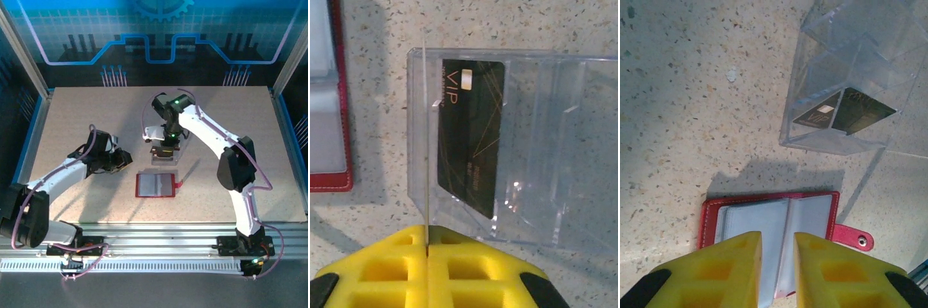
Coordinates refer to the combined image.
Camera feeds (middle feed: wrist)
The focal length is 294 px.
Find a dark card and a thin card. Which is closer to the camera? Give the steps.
Dark card: at (471, 136), depth: about 16.2 cm
Thin card: at (426, 99), depth: about 19.3 cm
Compare the depths: 16.2 < 19.3
Answer: dark card
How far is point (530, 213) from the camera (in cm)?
21.8
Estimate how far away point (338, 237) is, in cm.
22.6
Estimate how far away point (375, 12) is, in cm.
18.1
